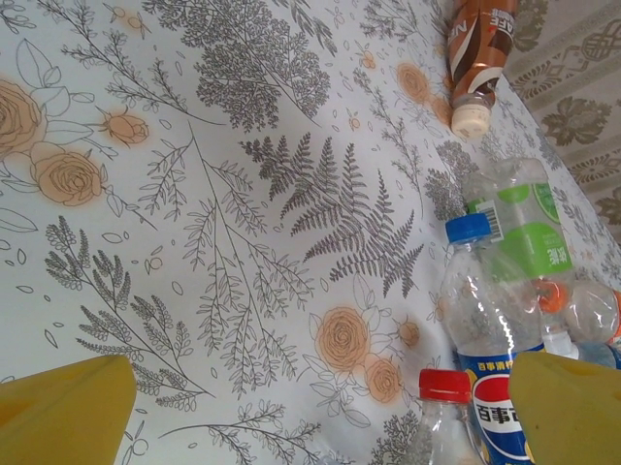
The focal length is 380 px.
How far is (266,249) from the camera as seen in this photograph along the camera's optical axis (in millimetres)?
225

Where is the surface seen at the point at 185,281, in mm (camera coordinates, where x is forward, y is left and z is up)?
(196, 67, -25)

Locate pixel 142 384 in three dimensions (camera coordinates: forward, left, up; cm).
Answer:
(17.5, 8.0, -7.1)

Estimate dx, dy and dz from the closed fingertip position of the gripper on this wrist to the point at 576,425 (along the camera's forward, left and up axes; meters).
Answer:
(-0.022, -0.048, -0.002)

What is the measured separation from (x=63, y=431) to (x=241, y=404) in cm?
13.7

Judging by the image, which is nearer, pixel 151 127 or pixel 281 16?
pixel 151 127

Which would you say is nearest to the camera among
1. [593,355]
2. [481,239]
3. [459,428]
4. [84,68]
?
[84,68]

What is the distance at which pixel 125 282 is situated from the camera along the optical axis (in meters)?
0.181

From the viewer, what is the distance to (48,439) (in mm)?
66

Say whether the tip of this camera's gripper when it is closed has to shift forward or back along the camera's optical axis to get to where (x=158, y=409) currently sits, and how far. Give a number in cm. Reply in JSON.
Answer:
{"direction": "forward", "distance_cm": 8.2}

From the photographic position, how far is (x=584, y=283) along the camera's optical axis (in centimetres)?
34.5

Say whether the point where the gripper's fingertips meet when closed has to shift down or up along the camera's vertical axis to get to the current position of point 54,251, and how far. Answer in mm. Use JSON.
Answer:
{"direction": "up", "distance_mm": 26}

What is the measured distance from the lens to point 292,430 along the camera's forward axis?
0.681 feet

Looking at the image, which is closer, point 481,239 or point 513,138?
point 481,239

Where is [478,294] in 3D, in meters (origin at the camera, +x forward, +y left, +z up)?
(0.259, -0.114, -0.042)

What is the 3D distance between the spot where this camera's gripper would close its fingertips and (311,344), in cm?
13.6

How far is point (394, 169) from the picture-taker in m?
0.301

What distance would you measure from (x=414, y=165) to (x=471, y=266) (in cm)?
9.8

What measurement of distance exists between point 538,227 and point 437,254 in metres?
0.078

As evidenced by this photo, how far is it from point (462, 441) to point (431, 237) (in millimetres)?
145

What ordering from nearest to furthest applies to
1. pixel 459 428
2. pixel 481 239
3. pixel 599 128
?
pixel 459 428 → pixel 481 239 → pixel 599 128

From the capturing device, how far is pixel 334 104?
28.3 centimetres

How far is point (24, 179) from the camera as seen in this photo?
17.0 cm

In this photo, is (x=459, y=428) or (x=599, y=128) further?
(x=599, y=128)

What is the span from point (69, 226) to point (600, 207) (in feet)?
2.011

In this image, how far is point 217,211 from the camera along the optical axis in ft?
0.705

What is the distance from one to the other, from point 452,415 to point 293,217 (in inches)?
5.97
